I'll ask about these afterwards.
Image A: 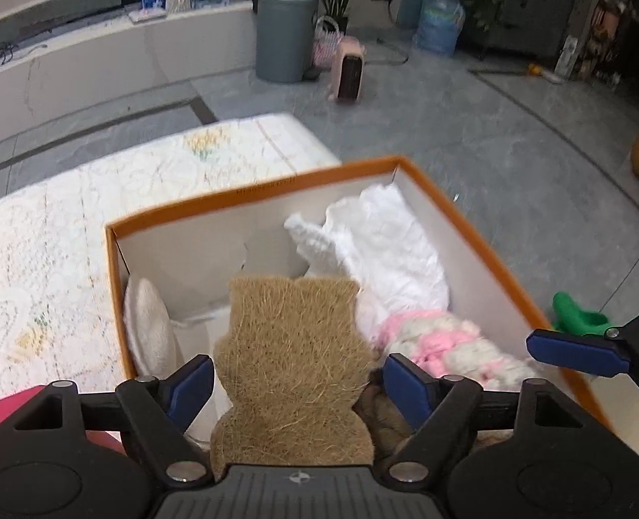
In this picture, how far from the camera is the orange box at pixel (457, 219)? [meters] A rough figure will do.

0.24 m

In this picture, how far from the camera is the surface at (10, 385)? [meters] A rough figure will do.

0.22 m

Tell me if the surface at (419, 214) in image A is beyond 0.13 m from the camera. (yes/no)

yes

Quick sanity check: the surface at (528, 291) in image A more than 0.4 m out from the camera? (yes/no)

yes

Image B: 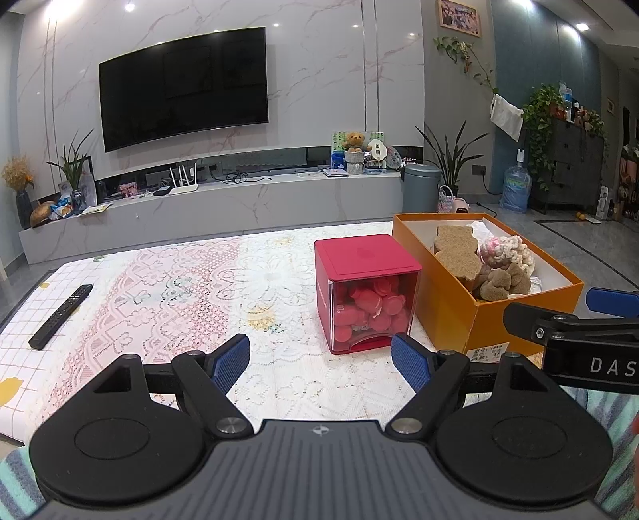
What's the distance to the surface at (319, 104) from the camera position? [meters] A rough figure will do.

1.83 m

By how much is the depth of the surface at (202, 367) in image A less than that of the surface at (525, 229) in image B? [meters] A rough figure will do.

1.76 m

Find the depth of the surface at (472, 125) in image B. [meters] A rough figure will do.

2.06 m

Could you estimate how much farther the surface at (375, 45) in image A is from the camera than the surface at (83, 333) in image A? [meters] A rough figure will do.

1.69 m

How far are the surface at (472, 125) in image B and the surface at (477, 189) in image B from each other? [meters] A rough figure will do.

0.59 m

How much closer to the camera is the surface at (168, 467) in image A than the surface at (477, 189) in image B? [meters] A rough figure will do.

2.32 m

